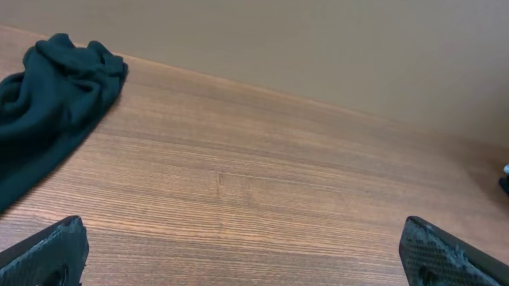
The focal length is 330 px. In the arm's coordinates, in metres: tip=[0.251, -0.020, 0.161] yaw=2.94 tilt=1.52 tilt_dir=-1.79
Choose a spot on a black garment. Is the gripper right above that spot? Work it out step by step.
Black garment: at (2, 135)
Going straight down, the gripper lands: below the picture
Gap right in the picture ≈ -0.175 m
Gap up in the picture ≈ 0.163 m
Picture right, in the arm's axes = (cos(yaw), sin(yaw)) = (cos(2.94), sin(2.94)) = (-0.980, 0.200)
Picture up, in the arm's axes = (-sin(yaw), cos(yaw)) = (-0.200, -0.980)
Move = gap right × picture right + gap up × picture up = -0.175 × (-0.980, 0.200) + 0.163 × (-0.200, -0.980) = (0.139, -0.195) m
Goal = tip + move = (0.251, -0.020) + (0.139, -0.195) = (0.390, -0.215) m
Length of the move = √(0.139² + (-0.195)²) = 0.239 m
Lined up (within 0.02 m)? 0.239 ≥ 0.02, so no
